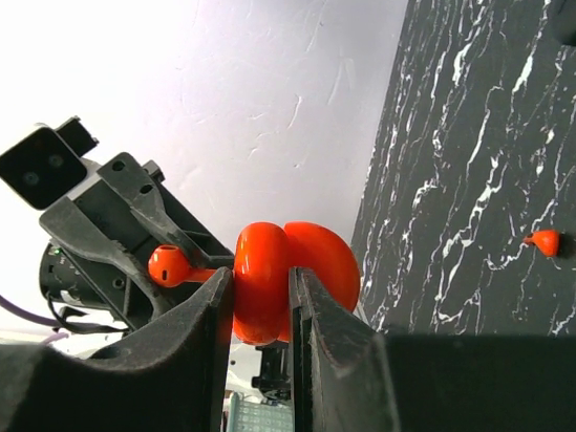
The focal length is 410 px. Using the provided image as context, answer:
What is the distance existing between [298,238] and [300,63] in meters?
0.600

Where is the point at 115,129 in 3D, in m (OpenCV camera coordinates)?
(-0.303, -0.152, 0.727)

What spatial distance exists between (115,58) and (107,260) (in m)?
0.608

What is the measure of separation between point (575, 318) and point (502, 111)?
0.180m

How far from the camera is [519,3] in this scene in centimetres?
33.9

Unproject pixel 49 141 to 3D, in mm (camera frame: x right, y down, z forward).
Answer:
(-146, -46, 252)

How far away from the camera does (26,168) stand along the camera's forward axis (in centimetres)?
24.9

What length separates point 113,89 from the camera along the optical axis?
70.5 centimetres

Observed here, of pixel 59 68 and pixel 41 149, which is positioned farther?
pixel 59 68

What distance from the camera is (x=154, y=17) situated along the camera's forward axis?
0.671 metres

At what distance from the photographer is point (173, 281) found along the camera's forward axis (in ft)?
0.533

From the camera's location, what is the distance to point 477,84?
38.6 cm

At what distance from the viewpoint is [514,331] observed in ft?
0.918

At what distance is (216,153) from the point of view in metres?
0.746

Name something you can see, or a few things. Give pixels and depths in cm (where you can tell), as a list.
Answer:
- open charging case (311, 260)
- earbud (167, 266): 16.2 cm

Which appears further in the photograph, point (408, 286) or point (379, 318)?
point (379, 318)

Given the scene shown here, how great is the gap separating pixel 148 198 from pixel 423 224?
0.331 metres

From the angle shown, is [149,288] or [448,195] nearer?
[149,288]
